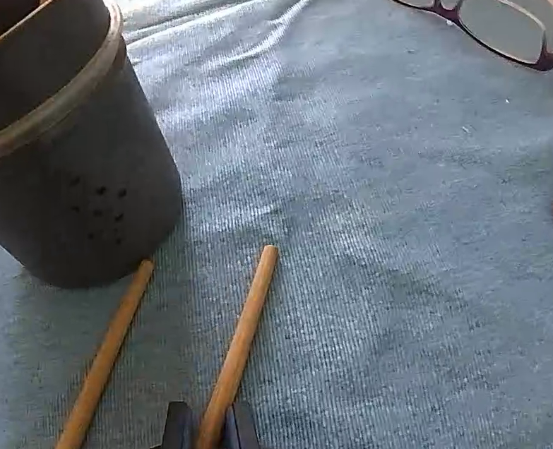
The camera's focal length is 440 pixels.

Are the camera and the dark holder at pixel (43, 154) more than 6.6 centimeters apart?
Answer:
Yes
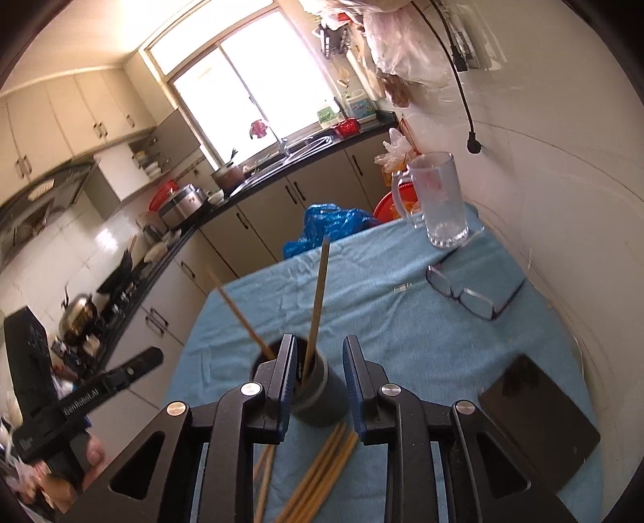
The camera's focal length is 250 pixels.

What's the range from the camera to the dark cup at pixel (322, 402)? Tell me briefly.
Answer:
About 23.4 centimeters from the camera.
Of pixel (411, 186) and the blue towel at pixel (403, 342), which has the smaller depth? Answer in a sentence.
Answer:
The blue towel at pixel (403, 342) is nearer.
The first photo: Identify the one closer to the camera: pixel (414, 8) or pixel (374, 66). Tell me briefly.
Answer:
Going with pixel (374, 66).
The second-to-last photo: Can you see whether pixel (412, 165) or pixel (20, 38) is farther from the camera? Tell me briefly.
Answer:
Looks like pixel (412, 165).
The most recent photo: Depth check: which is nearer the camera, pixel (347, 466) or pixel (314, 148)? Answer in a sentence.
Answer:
Pixel (347, 466) is in front.
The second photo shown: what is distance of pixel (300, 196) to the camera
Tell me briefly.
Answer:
Maybe 140.4 centimeters.
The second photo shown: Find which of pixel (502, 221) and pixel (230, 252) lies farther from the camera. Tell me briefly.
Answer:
Pixel (230, 252), I'd say.
